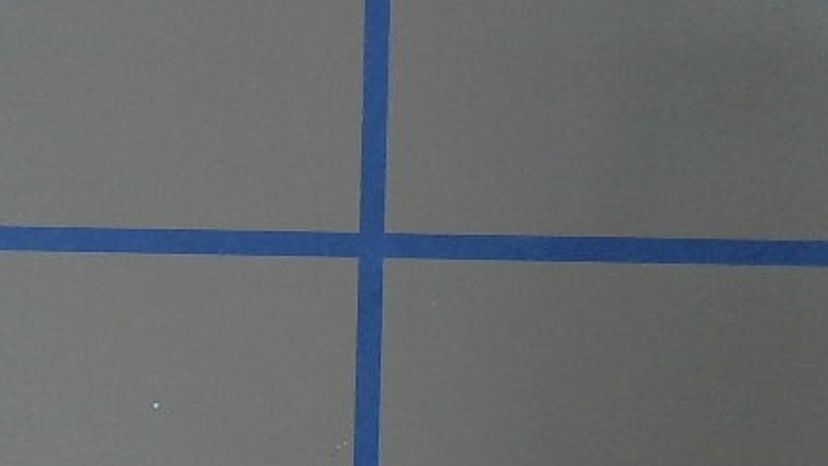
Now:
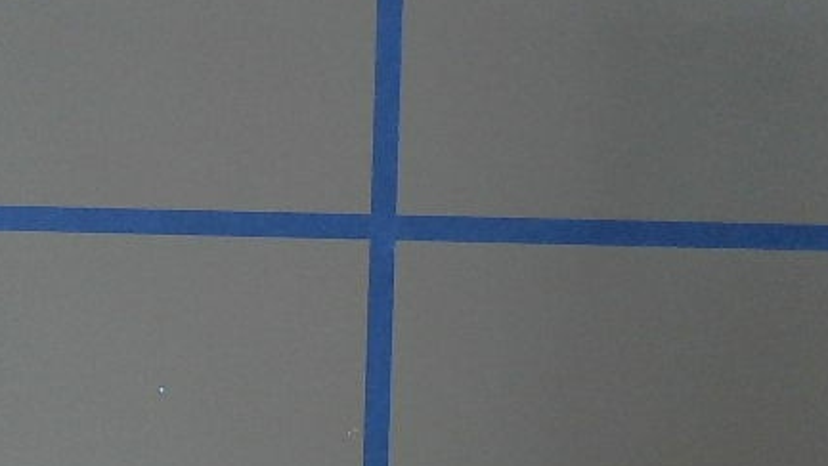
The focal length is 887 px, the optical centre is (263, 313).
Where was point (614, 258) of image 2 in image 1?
[599, 275]
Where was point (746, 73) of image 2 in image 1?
[728, 92]
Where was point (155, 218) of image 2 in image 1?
[149, 237]
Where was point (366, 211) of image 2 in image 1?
[355, 229]
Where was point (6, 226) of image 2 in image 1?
[3, 246]
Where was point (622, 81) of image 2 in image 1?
[605, 101]
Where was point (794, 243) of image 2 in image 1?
[777, 259]
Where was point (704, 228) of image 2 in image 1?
[688, 244]
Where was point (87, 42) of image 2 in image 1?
[81, 66]
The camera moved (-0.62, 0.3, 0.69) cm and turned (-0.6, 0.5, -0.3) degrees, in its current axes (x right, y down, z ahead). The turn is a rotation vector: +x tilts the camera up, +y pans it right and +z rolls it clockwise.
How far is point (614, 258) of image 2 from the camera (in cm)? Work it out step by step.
Match in image 1: (599, 275)
Lens distortion: small
Without the rotation = (599, 275) rotated by (0.6, -0.5, 0.3) degrees = (591, 268)
Parallax in x = 591 − 614 = -23 px
Pixels from centre = 591 − 263 = 328 px
Depth = (focal length × move right − pixels from centre × move ahead) ÷ parallax = (887 × (-0.62) − 328 × 0.69) ÷ (-23) = (-549.94 − 226.32) ÷ (-23) = -776.26 ÷ (-23) = 33.8 cm
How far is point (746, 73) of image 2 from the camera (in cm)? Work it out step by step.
Match in image 1: (728, 92)
Lens distortion: small
Without the rotation = (728, 92) rotated by (0.6, -0.5, 0.3) degrees = (721, 86)
Parallax in x = 721 − 746 = -25 px
Pixels from centre = 721 − 263 = 458 px
Depth = (focal length × move right − pixels from centre × move ahead) ÷ parallax = (887 × (-0.62) − 458 × 0.69) ÷ (-25) = (-549.94 − 316.02) ÷ (-25) = -865.96 ÷ (-25) = 34.6 cm
